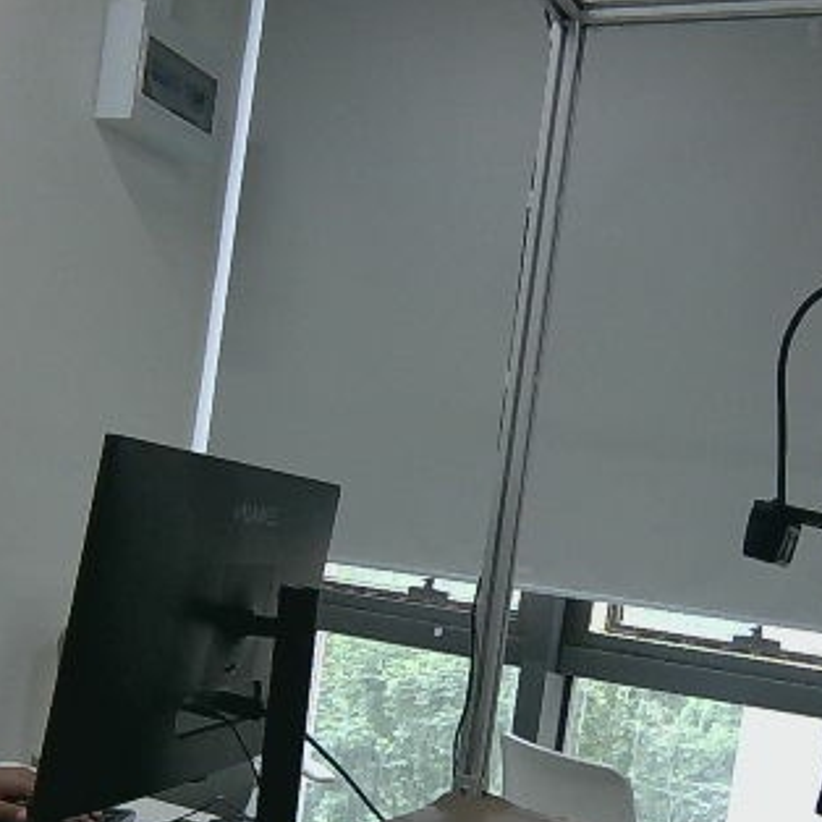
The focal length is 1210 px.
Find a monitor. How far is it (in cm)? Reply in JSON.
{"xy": [174, 626], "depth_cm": 109.5}
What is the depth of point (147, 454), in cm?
100.1
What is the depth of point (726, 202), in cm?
247.1
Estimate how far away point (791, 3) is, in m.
1.297
